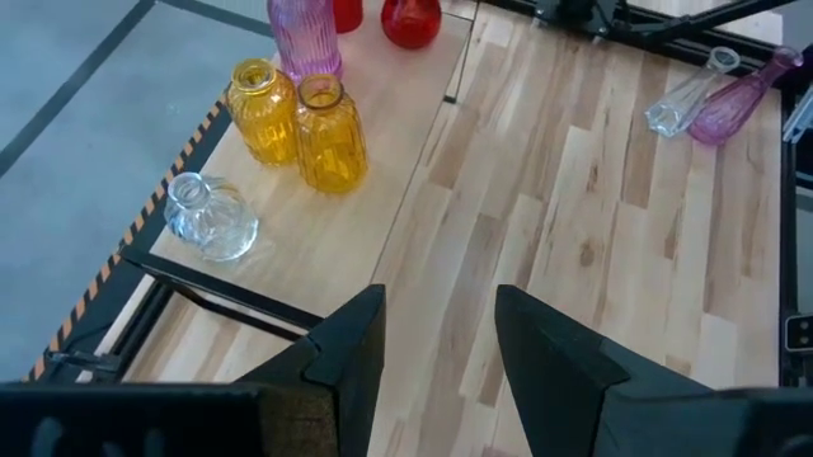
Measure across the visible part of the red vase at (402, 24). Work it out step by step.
True size ≈ 6.4 cm
Endpoints: (382, 24), (440, 24)
Size in the image = 440 - 382 = 58 px
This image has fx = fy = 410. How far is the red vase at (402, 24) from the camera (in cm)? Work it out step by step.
Distance from the camera = focal length × true size / size in the image = 410 × 6.4 / 58 = 45.2 cm
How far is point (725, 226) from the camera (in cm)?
57.2
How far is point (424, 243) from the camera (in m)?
0.543
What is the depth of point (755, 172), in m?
0.612
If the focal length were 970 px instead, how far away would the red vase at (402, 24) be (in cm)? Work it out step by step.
Distance from the camera = focal length × true size / size in the image = 970 × 6.4 / 58 = 107.0 cm
